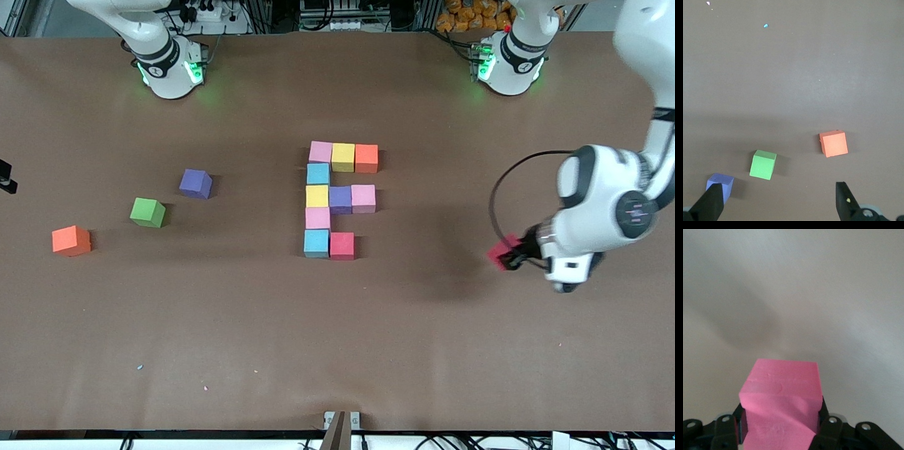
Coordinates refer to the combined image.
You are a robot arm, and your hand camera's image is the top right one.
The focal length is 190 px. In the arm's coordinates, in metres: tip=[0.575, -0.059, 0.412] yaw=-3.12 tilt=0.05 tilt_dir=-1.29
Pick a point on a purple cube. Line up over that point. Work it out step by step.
Purple cube: at (727, 180)
Spot straight below the gripper: (789, 125)
Offset right in the picture ≈ -0.182 m
Offset up in the picture ≈ -0.155 m
Picture right, in the arm's axes = (cos(yaw), sin(yaw)) = (cos(-3.12), sin(-3.12)) = (-1.000, -0.022)
Picture up, in the arm's axes = (-sin(yaw), cos(yaw)) = (0.022, -1.000)
Move = offset right × picture right + offset up × picture up = -0.182 × (-1.000, -0.022) + (-0.155) × (0.022, -1.000) = (0.179, 0.159) m
Target = tip + move = (0.575, -0.059) + (0.179, 0.159) = (0.754, 0.100) m
Length of the move = √(0.179² + 0.159²) = 0.239 m
Lined up to begin with (within 0.02 m)? 0.239 ≥ 0.02, so no
